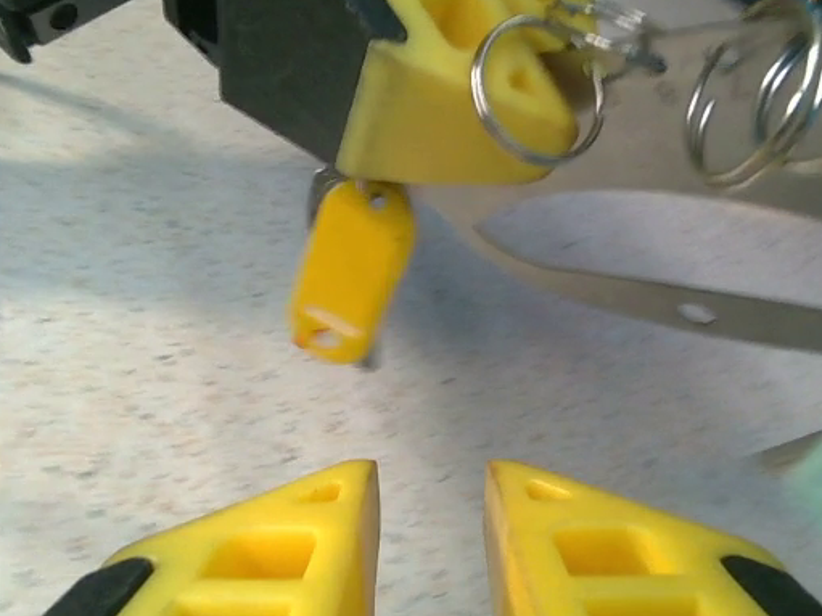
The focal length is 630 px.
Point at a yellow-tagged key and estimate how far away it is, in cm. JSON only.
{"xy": [364, 229], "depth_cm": 13.3}
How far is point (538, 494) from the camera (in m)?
0.08
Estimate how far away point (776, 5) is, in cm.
7.5
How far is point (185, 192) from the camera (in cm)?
35.6
